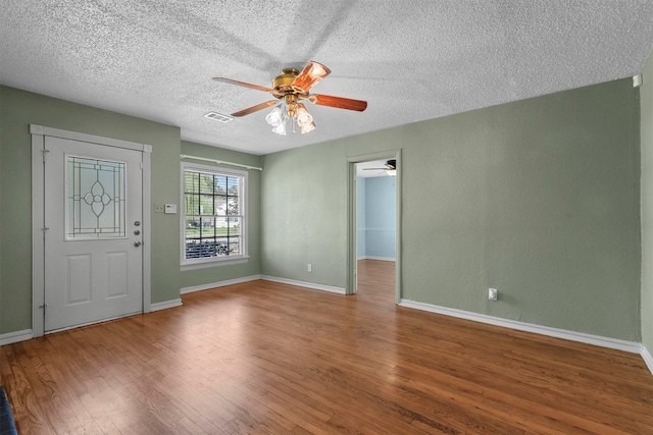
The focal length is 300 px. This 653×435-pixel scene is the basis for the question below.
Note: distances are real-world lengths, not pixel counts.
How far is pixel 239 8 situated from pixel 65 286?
3.50m

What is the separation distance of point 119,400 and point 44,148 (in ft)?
9.31

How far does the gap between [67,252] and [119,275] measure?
0.61m

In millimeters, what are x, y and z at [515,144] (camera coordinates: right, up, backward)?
(2114, 821, -3361)

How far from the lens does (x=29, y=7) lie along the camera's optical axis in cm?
188

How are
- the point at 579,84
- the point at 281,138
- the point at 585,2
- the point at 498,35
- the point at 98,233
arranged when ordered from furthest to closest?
1. the point at 281,138
2. the point at 98,233
3. the point at 579,84
4. the point at 498,35
5. the point at 585,2

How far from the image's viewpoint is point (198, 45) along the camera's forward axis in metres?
2.28

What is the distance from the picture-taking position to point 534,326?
3.23 meters

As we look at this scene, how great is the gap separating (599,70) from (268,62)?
2881mm

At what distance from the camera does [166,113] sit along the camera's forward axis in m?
3.78

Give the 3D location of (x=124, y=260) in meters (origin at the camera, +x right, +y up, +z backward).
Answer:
(-2.57, -0.55, -3.84)

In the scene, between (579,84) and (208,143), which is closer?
(579,84)

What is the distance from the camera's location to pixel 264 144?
5.33 metres

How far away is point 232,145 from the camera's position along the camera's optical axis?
5398 mm

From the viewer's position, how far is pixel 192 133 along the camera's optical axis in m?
4.70

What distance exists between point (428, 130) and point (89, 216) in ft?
14.2

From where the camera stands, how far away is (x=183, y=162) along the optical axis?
16.7 ft

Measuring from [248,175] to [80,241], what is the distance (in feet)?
10.0

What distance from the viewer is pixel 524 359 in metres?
2.61

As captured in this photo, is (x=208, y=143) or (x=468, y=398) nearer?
(x=468, y=398)

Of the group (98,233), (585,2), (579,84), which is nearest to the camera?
(585,2)

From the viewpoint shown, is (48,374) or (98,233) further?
(98,233)

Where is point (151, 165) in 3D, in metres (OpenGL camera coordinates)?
(-2.39, 0.71, -4.11)
